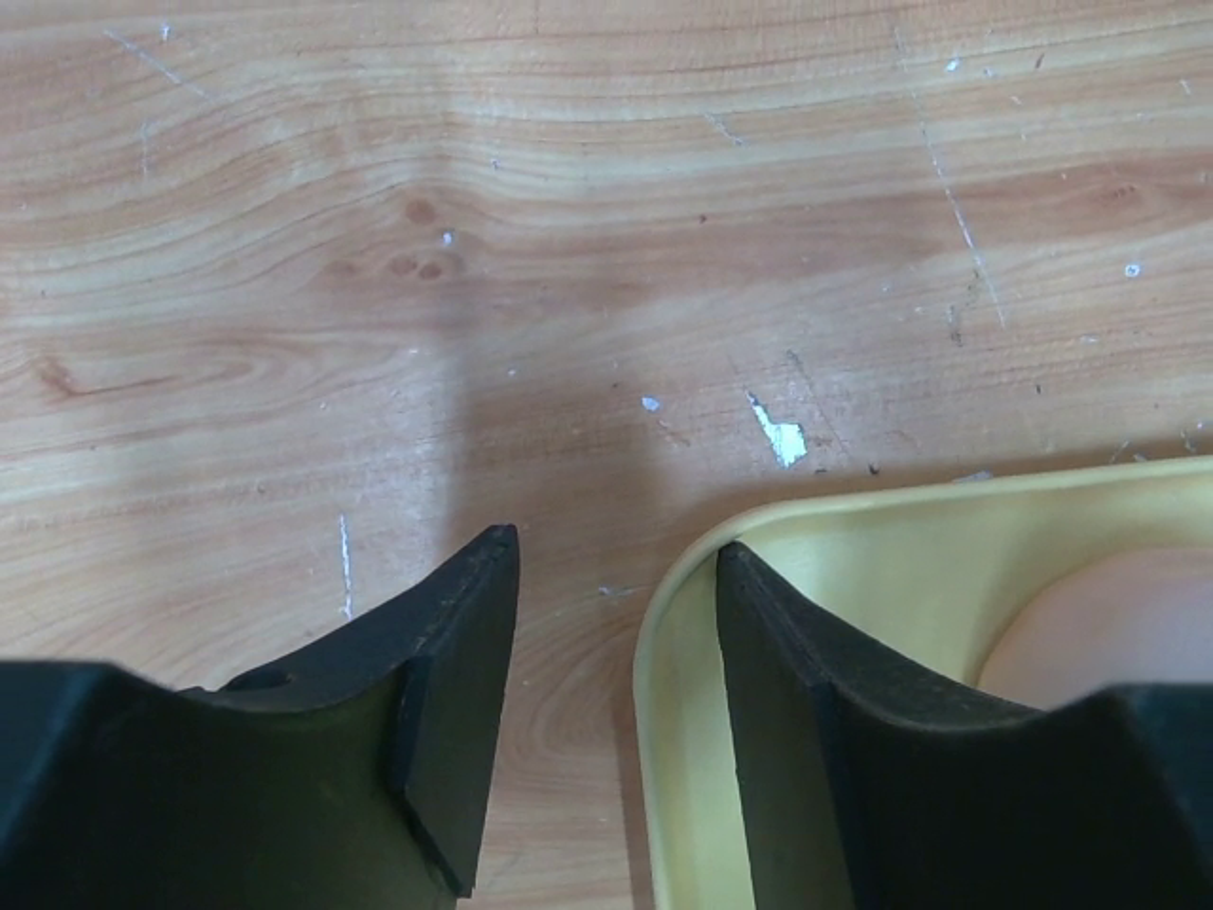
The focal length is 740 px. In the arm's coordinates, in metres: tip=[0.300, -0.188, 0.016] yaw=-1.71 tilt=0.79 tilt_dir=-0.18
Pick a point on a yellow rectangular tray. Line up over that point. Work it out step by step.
Yellow rectangular tray: at (929, 567)
Going straight down, the gripper lands at: (613, 549)
Offset right in the image ≈ 0.068 m
Offset up in the image ≈ -0.003 m
Image right, in the arm's axes = (cos(yaw), sin(yaw)) = (cos(-1.71), sin(-1.71)) = (-0.139, -0.990)
Image up, in the arm's axes = (-sin(yaw), cos(yaw)) = (0.990, -0.139)
Move = offset right * image right + offset up * image up = 0.068 * (-0.139, -0.990) + (-0.003) * (0.990, -0.139) = (-0.012, -0.067) m
New position = tip + move = (0.300, -0.188) + (-0.012, -0.067) = (0.288, -0.255) m
Distance to move = sqrt((-0.012)^2 + (-0.067)^2) = 0.068 m
Lined up already (within 0.02 m)? 0.068 >= 0.02, so no
